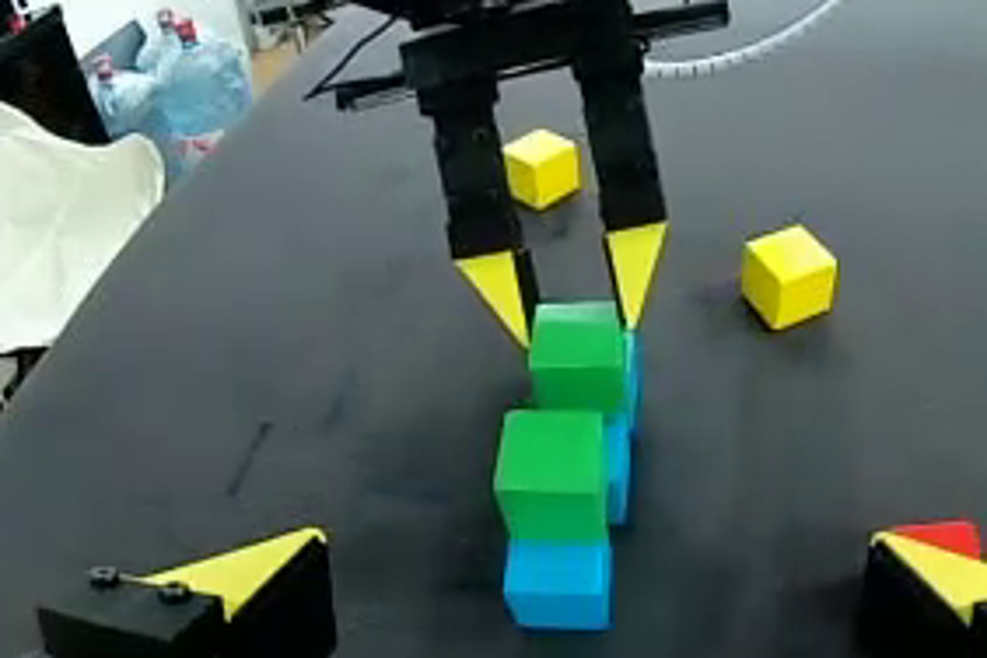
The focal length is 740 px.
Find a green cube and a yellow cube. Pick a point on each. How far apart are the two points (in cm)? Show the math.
Green cube: at (547, 484), depth ≈ 20.6 cm
Yellow cube: at (789, 278), depth ≈ 30.7 cm
Offset in the image plane ≈ 11.3 cm
Depth offset = 30.7 - 20.6 = 10.1 cm
Straight-line distance = √(offset in the image plane² + depth offset²) = √(11.3² + 10.1²) = 15.2 cm
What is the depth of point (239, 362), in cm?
33.6
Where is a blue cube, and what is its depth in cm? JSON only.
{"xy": [554, 582], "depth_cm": 21.0}
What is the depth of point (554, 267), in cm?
37.3
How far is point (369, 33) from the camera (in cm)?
65.7
